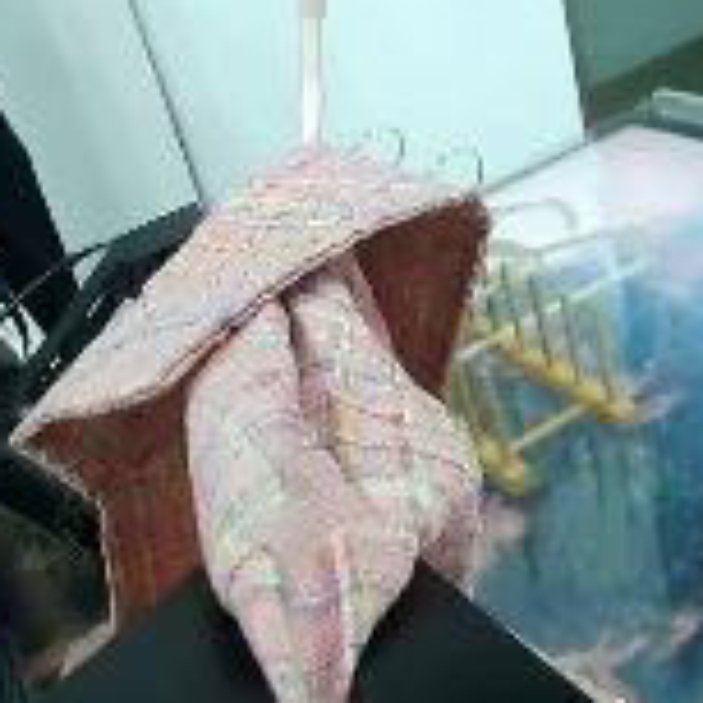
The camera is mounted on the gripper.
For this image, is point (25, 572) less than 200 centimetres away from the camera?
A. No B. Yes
B
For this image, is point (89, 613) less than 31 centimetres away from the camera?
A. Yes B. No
B
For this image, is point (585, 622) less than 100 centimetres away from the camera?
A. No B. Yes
B
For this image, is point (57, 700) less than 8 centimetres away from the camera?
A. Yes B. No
B
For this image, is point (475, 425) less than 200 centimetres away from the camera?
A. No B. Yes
B
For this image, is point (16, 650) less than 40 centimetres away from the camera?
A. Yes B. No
B
